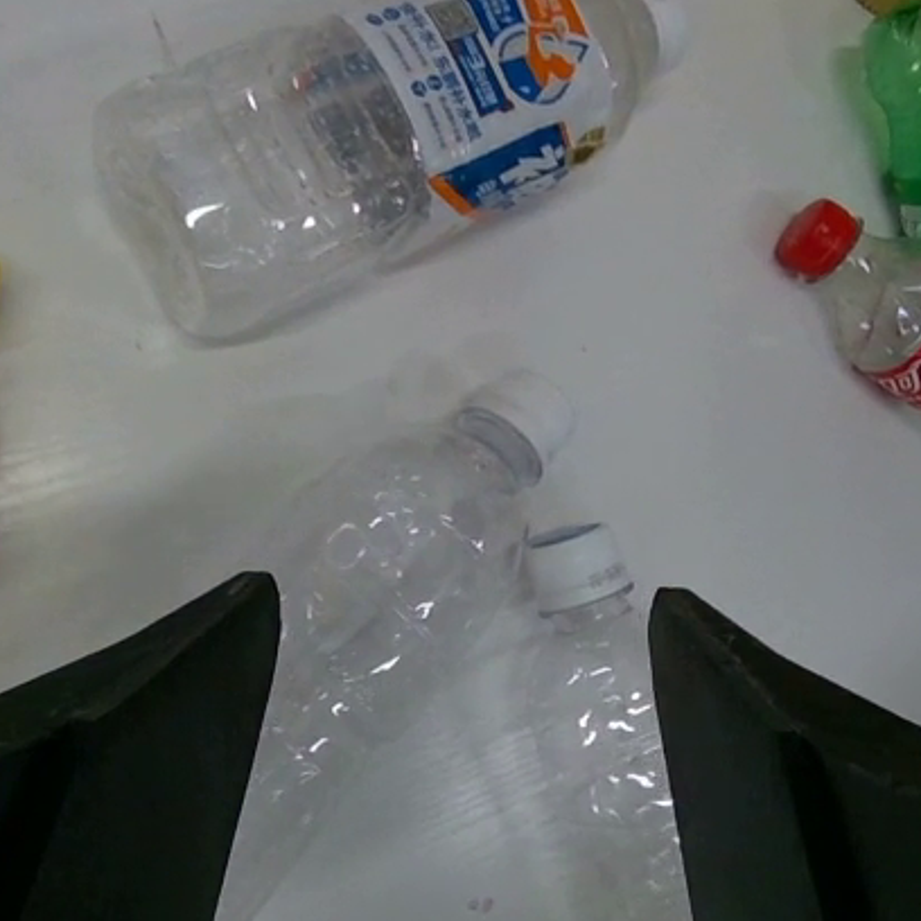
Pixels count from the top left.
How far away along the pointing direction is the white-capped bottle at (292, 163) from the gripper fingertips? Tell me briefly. Close to 12.2 cm.
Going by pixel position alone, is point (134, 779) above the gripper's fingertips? No.
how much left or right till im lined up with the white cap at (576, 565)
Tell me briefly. 3.1 cm right, roughly.
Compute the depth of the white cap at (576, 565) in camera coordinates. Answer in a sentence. It's 27.9 cm away.
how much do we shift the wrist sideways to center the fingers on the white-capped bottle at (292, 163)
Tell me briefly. Looks like 4.5 cm left.
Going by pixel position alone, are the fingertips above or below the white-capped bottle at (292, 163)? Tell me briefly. The fingertips appear below the white-capped bottle at (292, 163) in the picture.
